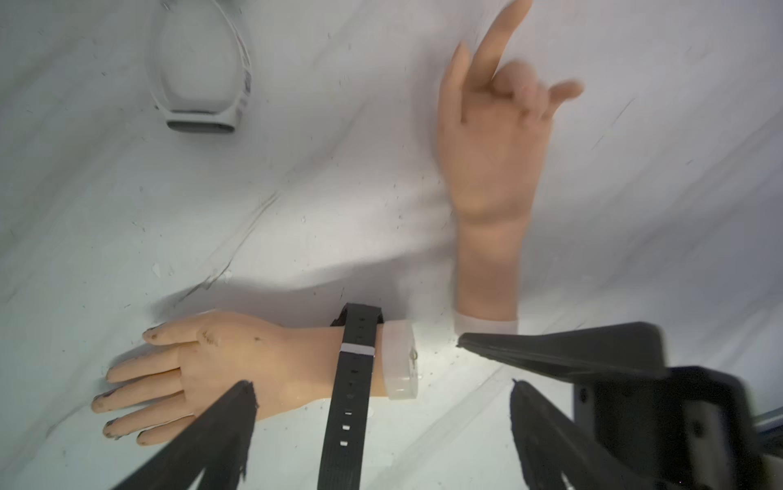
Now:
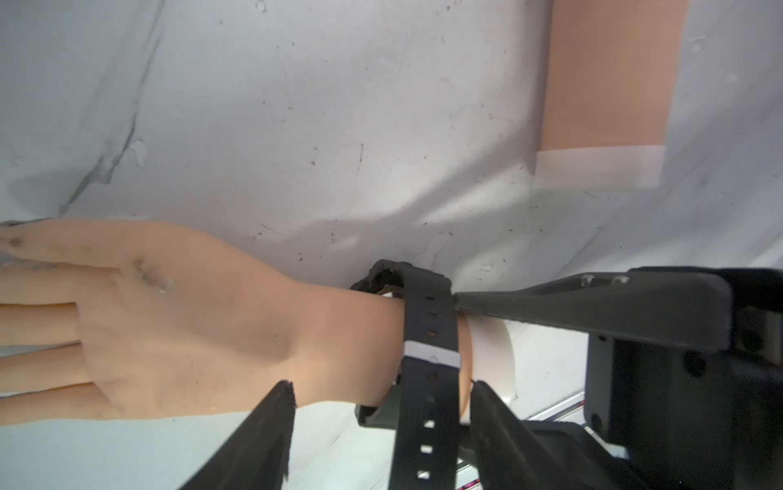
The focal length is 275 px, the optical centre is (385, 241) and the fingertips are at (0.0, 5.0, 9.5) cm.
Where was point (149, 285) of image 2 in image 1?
[210, 343]
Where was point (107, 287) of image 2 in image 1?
[193, 353]
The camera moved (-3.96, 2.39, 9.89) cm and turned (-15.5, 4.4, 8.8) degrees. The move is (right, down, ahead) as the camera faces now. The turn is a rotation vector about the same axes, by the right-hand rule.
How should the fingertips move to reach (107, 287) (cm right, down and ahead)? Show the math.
Same point in image 1: (193, 353)
Lens distortion: small
Without the rotation = (193, 353) rotated by (15.5, -4.4, -8.8) degrees = (192, 305)
Disparity in x = 192 - 107 = 85 px
Pixels from centre = 192 - 385 = -193 px
Depth = (focal length * move right - pixels from centre * move ahead) / disparity = (275 * (-3.96) - (-193) * 9.89) / 85 = (-1089 - (-1908.77)) / 85 = 819.77 / 85 = 9.6 cm
Right of the camera = (x - centre x) * depth / focal length = (107 - 385) * 9.6 / 275 = -9.7 cm
Down from the camera = (y - centre y) * depth / focal length = (287 - 241) * 9.6 / 275 = 1.6 cm
From the fingertips = (right, down, depth) - fingertips = (-9.7, 1.6, 9.6) - (0.0, 5.0, 9.5) = (-9.7, -3.4, 0.1) cm
Is that point where the fingertips would close? no
